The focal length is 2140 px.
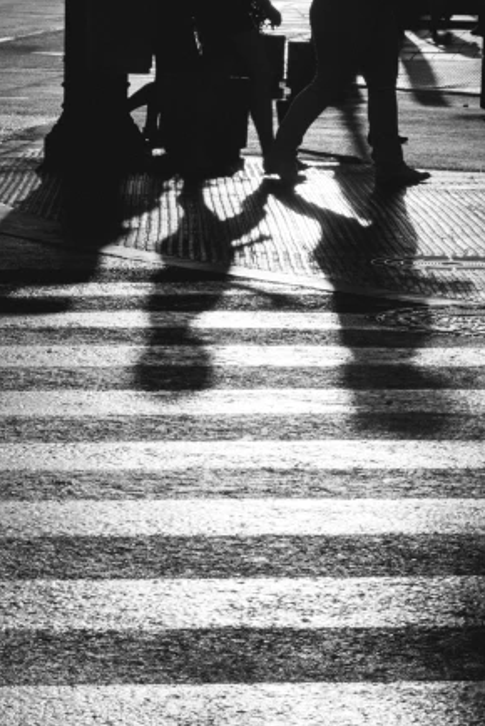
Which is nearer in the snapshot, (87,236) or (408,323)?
(408,323)

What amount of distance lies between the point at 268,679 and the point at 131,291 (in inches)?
192

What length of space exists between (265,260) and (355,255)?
0.46 meters

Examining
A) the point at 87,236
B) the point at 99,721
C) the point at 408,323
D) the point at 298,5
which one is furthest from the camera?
the point at 298,5

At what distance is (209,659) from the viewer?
15.2 ft

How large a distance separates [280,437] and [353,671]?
84.7 inches

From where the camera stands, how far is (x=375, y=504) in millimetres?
5866

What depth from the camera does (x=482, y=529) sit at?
5.65m

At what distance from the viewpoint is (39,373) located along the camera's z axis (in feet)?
24.9

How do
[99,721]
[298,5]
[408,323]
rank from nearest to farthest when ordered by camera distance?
[99,721], [408,323], [298,5]

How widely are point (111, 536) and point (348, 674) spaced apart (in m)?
1.22

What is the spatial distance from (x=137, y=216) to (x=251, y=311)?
2894 mm

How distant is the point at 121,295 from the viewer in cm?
917

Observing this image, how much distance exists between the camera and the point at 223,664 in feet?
15.1

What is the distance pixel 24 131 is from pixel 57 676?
11856 mm

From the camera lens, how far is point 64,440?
663cm

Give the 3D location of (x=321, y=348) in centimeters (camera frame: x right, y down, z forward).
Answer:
(30, -5, 804)

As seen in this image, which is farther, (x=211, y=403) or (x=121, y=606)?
(x=211, y=403)

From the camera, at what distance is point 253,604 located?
4.99 metres

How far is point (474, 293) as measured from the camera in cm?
927

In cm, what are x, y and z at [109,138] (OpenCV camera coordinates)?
(-82, -138, 1321)

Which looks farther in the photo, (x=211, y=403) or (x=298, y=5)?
(x=298, y=5)

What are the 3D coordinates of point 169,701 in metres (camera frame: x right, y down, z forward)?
(-0.15, 0.69, 4.36)
